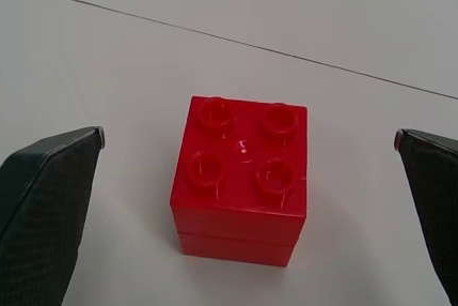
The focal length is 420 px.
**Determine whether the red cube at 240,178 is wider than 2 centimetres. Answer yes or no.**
yes

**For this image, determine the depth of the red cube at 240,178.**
That's 10.1 centimetres.

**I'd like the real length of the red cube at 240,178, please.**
Roughly 4.5 centimetres at its longest.

